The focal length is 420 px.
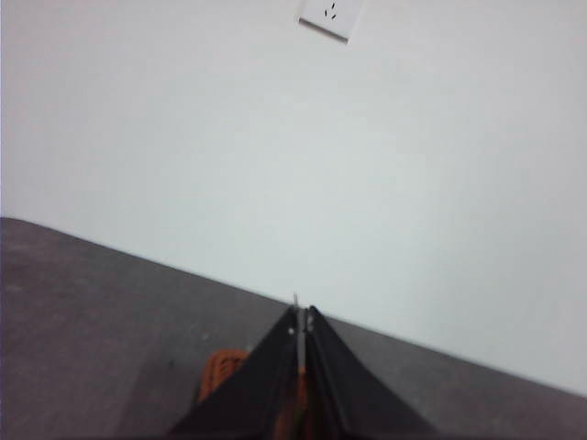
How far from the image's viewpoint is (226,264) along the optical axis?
751mm

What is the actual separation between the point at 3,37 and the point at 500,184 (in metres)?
0.857

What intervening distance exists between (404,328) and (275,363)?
30.63 inches

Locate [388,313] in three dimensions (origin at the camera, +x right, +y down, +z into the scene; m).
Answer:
(0.161, 0.182, 0.808)

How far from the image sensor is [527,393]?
81.0 cm

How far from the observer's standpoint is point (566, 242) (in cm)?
80.9

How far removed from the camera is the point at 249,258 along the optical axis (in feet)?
2.469

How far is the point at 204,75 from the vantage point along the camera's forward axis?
0.673m

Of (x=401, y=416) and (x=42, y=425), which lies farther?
(x=42, y=425)

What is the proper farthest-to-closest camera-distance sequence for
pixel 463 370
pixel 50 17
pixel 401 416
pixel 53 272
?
pixel 463 370
pixel 50 17
pixel 53 272
pixel 401 416

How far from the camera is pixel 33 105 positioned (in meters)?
0.658

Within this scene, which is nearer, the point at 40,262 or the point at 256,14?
the point at 40,262

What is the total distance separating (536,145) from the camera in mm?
758

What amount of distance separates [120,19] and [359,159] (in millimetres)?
439

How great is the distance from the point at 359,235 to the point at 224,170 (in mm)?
270

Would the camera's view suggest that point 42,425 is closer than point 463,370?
Yes

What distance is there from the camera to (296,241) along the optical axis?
0.754 meters

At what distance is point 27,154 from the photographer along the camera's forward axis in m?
0.674

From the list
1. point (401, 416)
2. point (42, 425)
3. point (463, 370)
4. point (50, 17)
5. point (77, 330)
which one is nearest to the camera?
point (401, 416)

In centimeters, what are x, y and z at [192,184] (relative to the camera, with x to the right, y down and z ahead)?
(-19.3, -5.9, 71.1)

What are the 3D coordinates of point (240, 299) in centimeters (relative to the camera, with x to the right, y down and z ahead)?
(-11.2, 13.9, 72.5)

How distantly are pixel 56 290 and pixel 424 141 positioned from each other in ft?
2.002

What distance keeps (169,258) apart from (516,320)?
68.4cm
